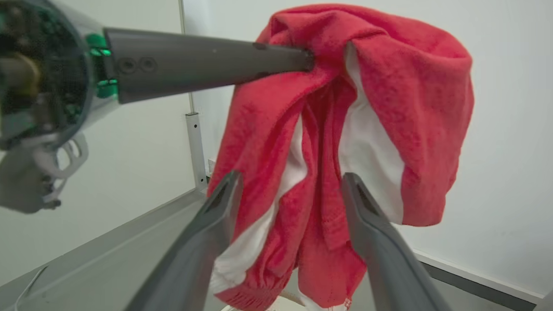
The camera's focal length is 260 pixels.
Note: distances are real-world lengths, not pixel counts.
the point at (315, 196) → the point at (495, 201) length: 651 mm.
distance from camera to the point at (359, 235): 83 mm.
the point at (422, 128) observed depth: 101 mm.
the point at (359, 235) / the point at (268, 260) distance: 55 mm.
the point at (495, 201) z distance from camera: 545 mm.
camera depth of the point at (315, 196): 129 mm.
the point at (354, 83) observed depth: 112 mm.
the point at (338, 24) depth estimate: 103 mm.
